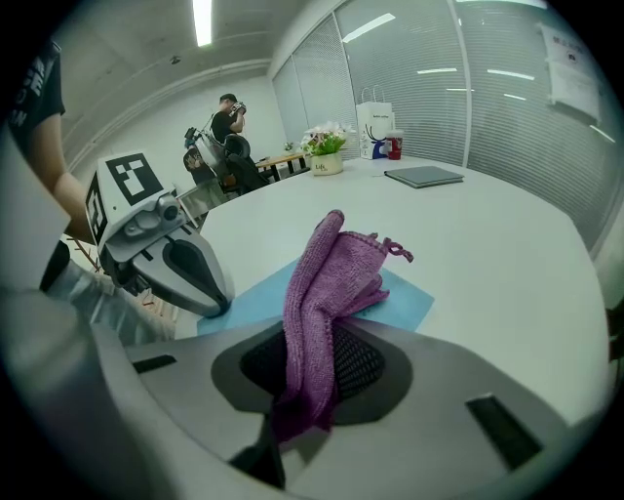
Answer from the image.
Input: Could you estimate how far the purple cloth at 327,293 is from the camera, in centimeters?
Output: 8.6
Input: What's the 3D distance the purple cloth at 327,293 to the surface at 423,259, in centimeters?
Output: 13.9
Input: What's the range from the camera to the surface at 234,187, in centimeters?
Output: 271.9
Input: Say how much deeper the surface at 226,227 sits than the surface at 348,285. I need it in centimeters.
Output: 26.5
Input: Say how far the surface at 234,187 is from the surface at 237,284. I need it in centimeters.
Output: 322.2
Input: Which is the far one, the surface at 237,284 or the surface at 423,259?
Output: surface at 237,284
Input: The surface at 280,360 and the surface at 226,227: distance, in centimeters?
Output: 37.1
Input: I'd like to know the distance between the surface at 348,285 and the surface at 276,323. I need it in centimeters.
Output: 5.0
